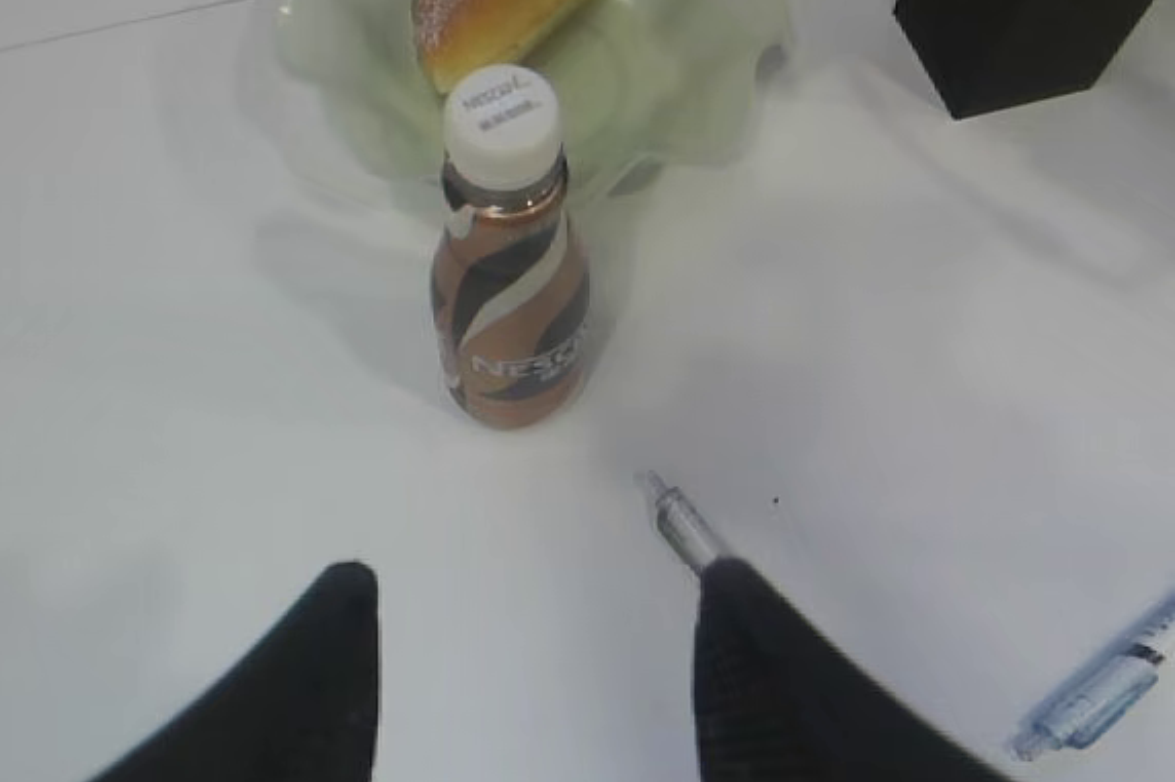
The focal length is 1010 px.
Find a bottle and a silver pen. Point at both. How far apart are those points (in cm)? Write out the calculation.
Bottle: pixel (510, 282), depth ≈ 31.5 cm
Silver pen: pixel (674, 514), depth ≈ 38.4 cm
Gap across the image ≈ 10.3 cm
Depth gap = 38.4 - 31.5 = 6.9 cm
Straight-line distance = sqrt(gap across the image^2 + depth gap^2) = sqrt(10.3^2 + 6.9^2) = 12.4 cm
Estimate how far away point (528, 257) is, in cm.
30.7
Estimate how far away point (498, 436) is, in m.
0.407
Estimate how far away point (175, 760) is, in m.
0.077
